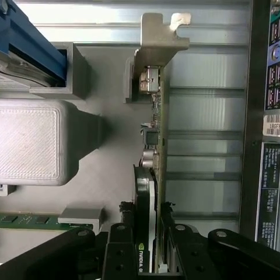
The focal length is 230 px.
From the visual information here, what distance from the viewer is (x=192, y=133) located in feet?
0.721

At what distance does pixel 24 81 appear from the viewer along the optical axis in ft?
0.490

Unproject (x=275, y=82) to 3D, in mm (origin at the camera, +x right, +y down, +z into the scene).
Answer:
(108, -46, 188)

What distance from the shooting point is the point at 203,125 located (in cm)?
21.9

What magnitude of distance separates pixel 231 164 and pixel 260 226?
0.196 ft

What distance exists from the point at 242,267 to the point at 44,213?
0.183 metres

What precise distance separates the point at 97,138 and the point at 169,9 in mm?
134

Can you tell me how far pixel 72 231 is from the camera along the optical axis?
0.328 ft

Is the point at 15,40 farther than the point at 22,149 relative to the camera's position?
Yes

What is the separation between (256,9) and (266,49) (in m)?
0.034

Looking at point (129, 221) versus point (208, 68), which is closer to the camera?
point (129, 221)

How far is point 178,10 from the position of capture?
210mm

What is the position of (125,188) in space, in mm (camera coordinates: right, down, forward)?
(-14, 46, 215)

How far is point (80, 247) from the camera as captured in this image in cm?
9.2

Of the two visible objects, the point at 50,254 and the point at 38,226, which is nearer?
the point at 50,254

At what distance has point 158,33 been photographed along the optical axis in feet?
0.296

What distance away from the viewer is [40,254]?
0.082 m
